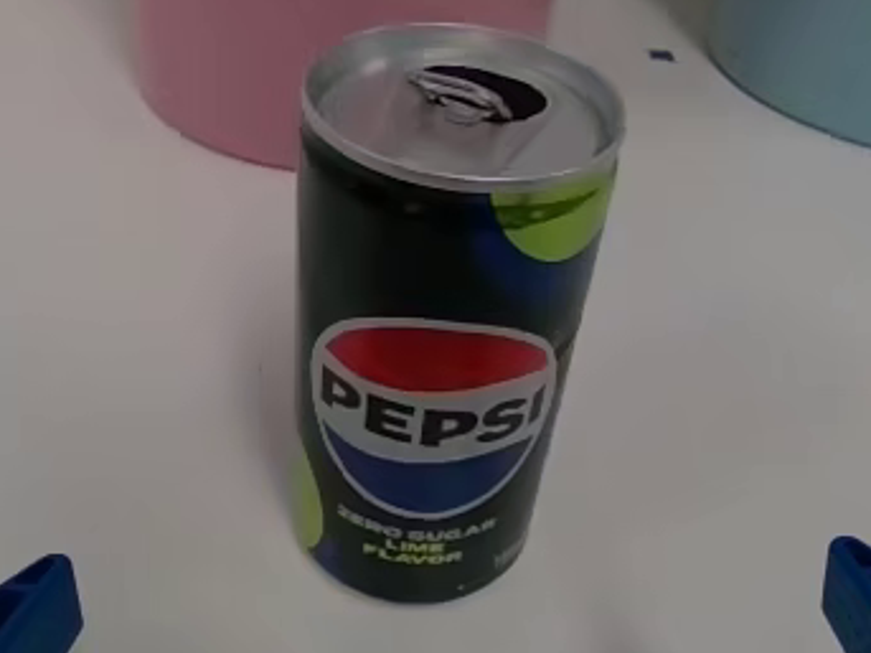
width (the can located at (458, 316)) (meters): 0.048
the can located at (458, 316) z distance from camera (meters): 0.153
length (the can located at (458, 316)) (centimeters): 11.0
